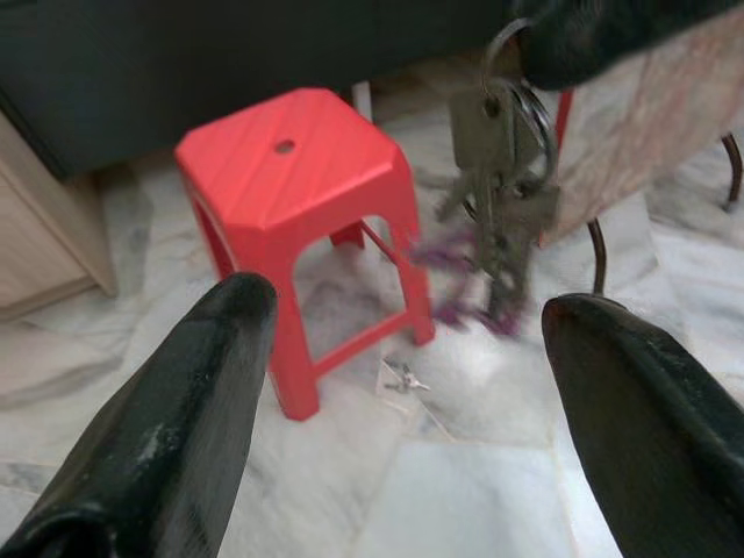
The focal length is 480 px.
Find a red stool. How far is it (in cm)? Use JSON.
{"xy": [287, 173], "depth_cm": 62.8}
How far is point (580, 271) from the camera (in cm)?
104.5
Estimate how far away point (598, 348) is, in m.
0.080
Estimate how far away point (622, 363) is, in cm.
7.3
